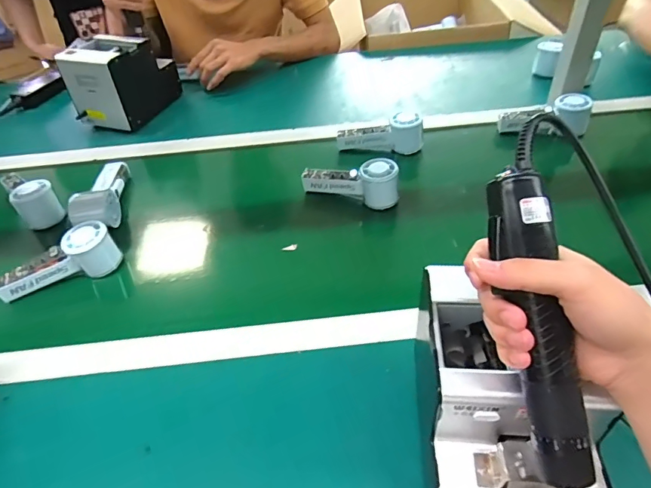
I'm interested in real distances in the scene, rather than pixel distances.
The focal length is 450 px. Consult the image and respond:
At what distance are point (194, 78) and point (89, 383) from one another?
720mm

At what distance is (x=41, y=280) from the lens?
60.9 cm

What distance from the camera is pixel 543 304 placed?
0.293 metres

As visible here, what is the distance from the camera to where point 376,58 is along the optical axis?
3.592ft

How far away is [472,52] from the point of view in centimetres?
111.3

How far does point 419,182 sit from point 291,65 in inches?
19.74

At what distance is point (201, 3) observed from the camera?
111.6 centimetres

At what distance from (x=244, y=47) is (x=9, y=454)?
0.845 metres

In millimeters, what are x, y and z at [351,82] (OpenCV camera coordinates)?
(60, -374, 1029)

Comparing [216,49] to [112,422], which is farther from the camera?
[216,49]

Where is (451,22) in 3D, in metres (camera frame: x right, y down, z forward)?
(0.421, -0.741, 1.470)

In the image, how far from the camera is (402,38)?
1.294 metres

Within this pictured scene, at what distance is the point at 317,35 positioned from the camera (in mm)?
1092

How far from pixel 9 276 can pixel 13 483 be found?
0.876 ft

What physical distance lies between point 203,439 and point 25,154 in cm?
69.9

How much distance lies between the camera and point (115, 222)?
696 mm

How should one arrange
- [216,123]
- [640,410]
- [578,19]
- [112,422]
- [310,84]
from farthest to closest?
[310,84] > [216,123] > [578,19] > [112,422] > [640,410]

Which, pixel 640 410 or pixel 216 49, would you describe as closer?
pixel 640 410

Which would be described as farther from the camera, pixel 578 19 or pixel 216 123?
pixel 216 123

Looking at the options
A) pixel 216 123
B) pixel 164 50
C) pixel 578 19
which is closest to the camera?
pixel 578 19

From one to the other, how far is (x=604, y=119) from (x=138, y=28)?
1.029 m

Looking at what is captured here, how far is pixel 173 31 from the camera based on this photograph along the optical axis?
3.794ft

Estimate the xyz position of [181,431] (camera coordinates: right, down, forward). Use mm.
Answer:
(-148, 191, 481)
